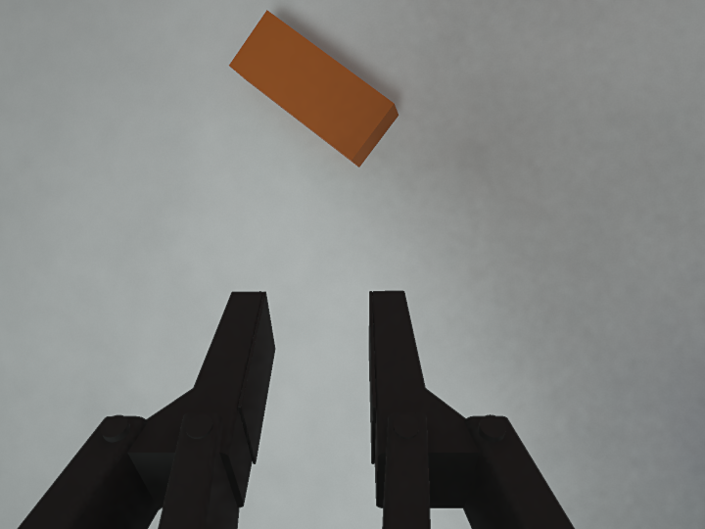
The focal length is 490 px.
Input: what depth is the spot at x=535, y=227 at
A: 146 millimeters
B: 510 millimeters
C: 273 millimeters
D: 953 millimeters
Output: C
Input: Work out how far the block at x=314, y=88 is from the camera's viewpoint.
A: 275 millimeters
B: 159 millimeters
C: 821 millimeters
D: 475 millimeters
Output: A
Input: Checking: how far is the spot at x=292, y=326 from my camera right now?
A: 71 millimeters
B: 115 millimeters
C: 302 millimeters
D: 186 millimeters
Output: C
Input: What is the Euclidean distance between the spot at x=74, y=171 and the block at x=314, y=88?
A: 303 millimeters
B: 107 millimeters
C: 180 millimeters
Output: C
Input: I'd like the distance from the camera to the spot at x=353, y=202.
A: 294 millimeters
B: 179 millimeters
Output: A
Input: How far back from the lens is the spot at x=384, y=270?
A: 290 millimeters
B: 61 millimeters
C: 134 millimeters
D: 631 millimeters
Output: A
